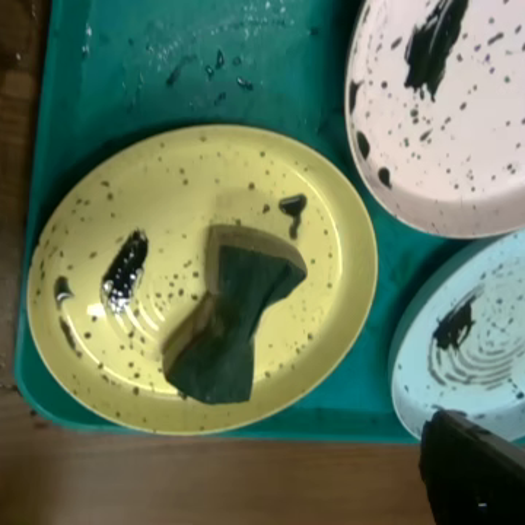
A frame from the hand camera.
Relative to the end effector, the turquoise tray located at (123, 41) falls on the left.
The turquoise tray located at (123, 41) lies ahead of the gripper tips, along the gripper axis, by 15.6 centimetres.
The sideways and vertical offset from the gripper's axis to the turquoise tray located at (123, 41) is 3.0 centimetres left and 6.9 centimetres up.
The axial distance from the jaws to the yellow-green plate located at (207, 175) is 16.3 centimetres.
